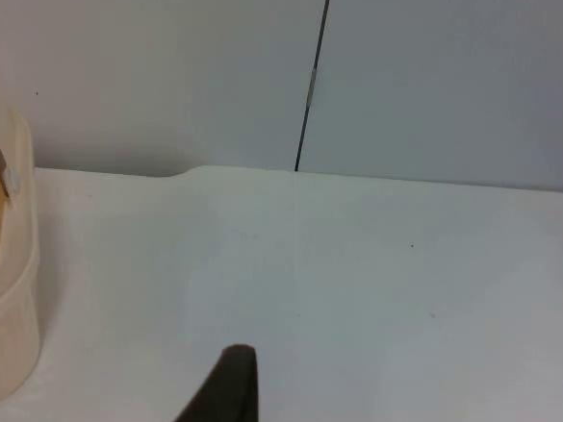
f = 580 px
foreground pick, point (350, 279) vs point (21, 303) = Point (21, 303)
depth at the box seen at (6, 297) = 0.40 m
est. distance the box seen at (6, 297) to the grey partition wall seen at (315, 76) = 0.39 m
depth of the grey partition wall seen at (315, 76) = 0.64 m
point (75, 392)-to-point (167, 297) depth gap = 0.09 m
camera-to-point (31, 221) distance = 0.45 m
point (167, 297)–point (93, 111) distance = 0.24 m
